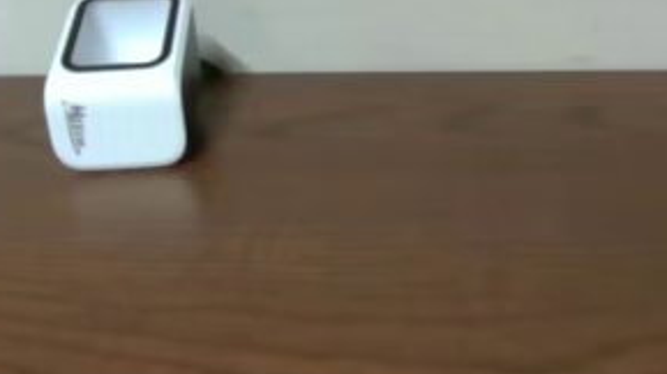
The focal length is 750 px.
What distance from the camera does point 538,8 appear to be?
1.870 ft

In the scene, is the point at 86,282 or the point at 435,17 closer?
the point at 86,282

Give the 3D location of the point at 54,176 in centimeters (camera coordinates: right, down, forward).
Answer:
(-18.5, -0.7, 50.6)

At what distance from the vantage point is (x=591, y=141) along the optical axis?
498 mm

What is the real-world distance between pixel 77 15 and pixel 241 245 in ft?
0.723

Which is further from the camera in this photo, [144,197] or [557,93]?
[557,93]

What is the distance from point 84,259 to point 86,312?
0.048 meters

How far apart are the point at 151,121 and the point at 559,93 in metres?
0.302

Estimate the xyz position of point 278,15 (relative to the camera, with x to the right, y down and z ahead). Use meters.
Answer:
(-0.044, -0.138, 0.603)

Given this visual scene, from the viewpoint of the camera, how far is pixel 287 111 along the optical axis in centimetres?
56.8

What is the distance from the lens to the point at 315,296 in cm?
38.1

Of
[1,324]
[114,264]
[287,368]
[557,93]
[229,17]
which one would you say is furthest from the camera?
[229,17]

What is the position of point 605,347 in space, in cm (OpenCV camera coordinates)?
(12.4, 7.3, 33.5)

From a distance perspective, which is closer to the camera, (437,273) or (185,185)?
(437,273)

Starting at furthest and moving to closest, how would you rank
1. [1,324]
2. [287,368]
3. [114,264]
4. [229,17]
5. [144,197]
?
[229,17] > [144,197] > [114,264] > [1,324] > [287,368]

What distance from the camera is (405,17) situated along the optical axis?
0.590 meters

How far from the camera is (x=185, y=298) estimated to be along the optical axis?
0.387 m

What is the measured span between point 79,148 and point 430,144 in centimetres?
23.1

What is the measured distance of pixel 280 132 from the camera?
53.8 cm

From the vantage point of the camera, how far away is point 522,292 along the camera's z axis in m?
0.372

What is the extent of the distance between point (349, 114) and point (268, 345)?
24.4 cm

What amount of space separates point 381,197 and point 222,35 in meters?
0.240

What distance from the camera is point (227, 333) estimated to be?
0.362 meters
